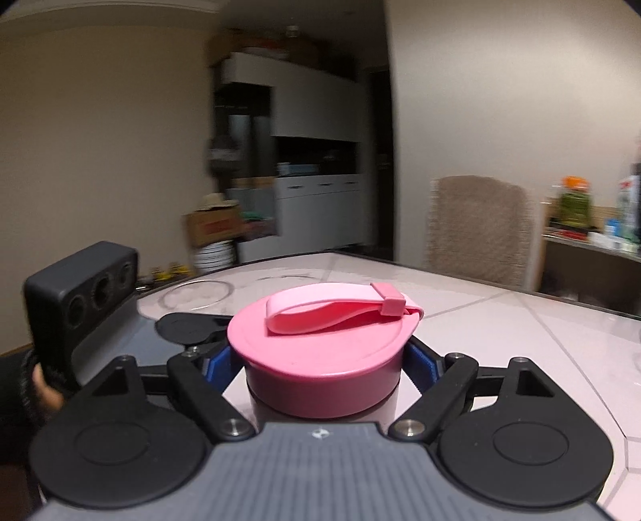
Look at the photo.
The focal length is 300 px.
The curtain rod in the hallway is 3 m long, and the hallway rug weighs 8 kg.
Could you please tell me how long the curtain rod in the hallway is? 3 m
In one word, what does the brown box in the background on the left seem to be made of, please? Cardboard
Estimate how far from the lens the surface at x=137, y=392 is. 0.07 m
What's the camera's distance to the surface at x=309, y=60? 2.22 m
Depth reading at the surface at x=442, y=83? 1.09 m
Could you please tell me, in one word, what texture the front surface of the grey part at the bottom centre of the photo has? Ridged
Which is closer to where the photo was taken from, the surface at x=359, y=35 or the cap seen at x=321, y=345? the cap seen at x=321, y=345
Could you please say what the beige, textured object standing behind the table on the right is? A chair back
